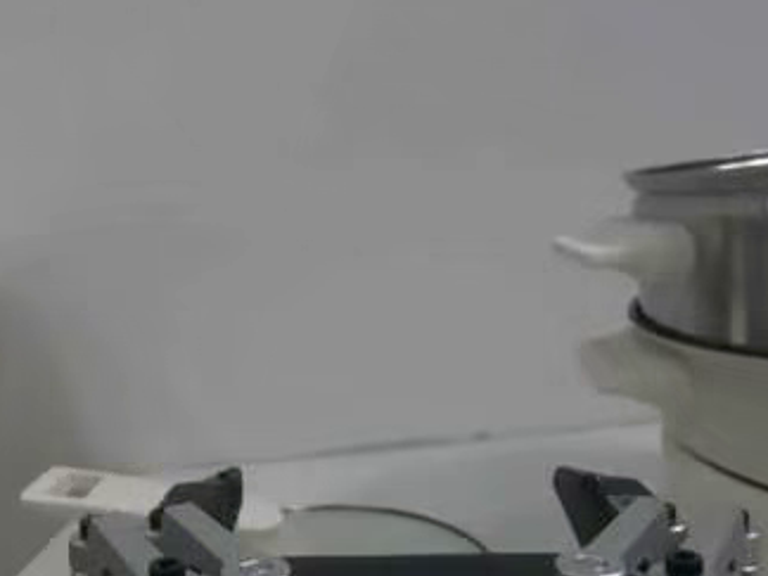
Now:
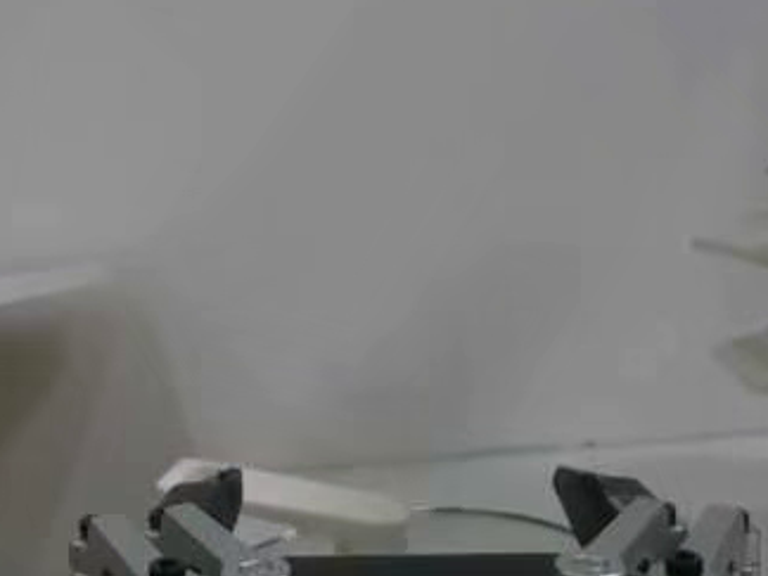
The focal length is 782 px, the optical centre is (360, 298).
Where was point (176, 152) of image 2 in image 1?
[61, 147]
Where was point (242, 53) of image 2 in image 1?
[129, 46]
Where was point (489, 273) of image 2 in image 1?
[380, 272]
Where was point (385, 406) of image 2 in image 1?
[279, 405]
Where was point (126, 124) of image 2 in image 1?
[8, 117]
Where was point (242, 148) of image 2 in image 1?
[130, 143]
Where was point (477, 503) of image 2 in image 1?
[365, 501]
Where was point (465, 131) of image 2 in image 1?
[356, 130]
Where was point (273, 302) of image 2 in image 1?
[164, 301]
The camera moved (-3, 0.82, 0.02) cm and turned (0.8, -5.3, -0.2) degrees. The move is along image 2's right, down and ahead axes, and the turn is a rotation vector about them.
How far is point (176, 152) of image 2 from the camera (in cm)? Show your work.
In image 1: (61, 147)
Lens distortion: small
Without the rotation = (61, 147) rotated by (-0.8, 5.3, 0.2) degrees = (142, 162)
Parallax in x = 142 - 176 = -34 px
Pixels from centre = 142 - 360 = -218 px
Depth = (focal length * move right - pixels from centre * move ahead) / parallax = (782 * (-3) - (-218) * 0.02) / (-34) = (-2346 - (-4.36)) / (-34) = -2341.64 / (-34) = 68.9 cm
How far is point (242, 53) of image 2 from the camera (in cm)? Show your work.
In image 1: (129, 46)
Lens distortion: small
Without the rotation = (129, 46) rotated by (-0.8, 5.3, 0.2) degrees = (207, 63)
Parallax in x = 207 - 242 = -35 px
Pixels from centre = 207 - 360 = -153 px
Depth = (focal length * move right - pixels from centre * move ahead) / parallax = (782 * (-3) - (-153) * 0.02) / (-35) = (-2346 - (-3.06)) / (-35) = -2342.94 / (-35) = 66.9 cm
